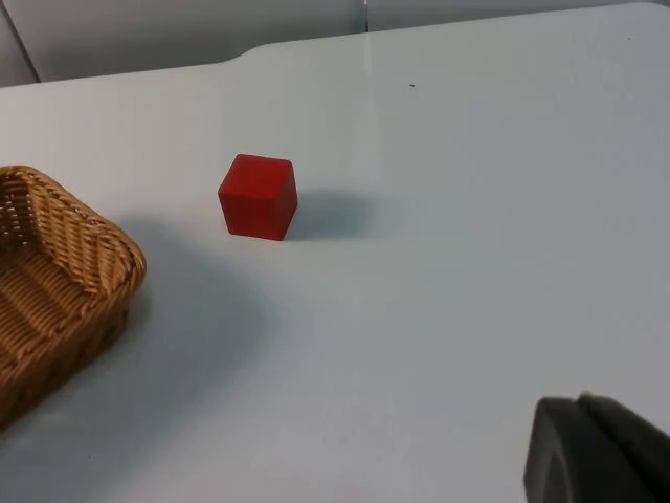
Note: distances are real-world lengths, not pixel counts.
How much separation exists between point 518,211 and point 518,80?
19.3 cm

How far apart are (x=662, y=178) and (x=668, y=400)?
0.223 metres

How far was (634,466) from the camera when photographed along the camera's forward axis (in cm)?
9.6

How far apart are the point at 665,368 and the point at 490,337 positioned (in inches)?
4.54

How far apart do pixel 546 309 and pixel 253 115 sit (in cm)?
35.3

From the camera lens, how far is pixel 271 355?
1.517ft

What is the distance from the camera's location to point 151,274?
0.522m

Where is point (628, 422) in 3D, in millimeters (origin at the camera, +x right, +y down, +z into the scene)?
(49, 25, 107)

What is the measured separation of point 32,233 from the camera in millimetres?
538

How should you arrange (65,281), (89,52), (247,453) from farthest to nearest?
1. (89,52)
2. (65,281)
3. (247,453)

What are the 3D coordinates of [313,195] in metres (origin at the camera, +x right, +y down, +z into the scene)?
(-0.018, -0.067, 0.571)

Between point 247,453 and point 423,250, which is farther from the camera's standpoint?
point 423,250

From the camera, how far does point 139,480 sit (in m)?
0.408

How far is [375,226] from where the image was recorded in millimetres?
541

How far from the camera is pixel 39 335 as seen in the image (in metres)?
0.482

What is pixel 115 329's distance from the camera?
1.530ft

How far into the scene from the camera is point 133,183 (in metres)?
0.596

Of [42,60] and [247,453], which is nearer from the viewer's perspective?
[247,453]

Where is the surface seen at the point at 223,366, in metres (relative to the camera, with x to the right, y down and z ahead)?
(-0.079, 0.069, 0.459)

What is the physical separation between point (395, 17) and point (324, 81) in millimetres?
153

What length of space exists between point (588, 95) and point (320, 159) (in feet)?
0.907

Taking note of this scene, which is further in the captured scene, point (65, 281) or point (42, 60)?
point (42, 60)

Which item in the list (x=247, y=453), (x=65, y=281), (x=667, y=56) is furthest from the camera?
(x=667, y=56)
